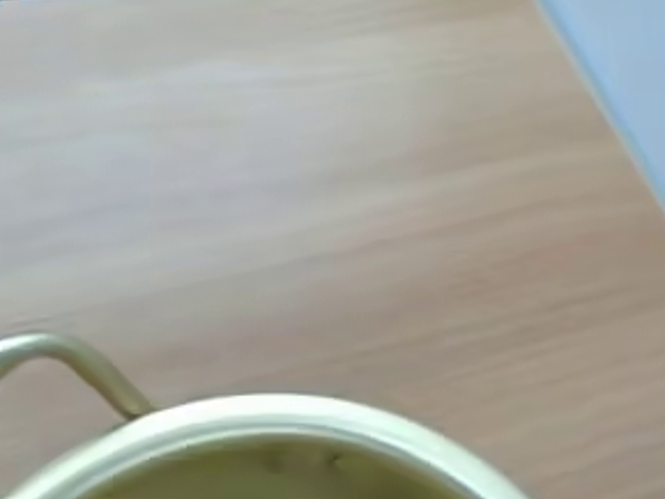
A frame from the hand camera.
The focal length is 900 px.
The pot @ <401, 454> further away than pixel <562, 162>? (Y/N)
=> N
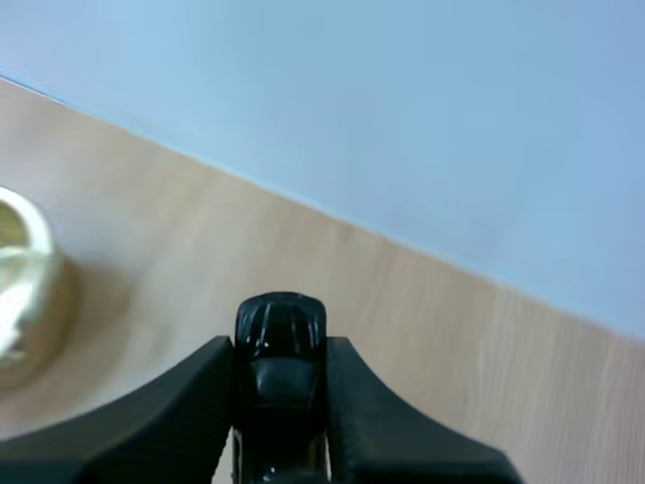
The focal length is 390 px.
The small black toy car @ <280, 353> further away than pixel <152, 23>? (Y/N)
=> N
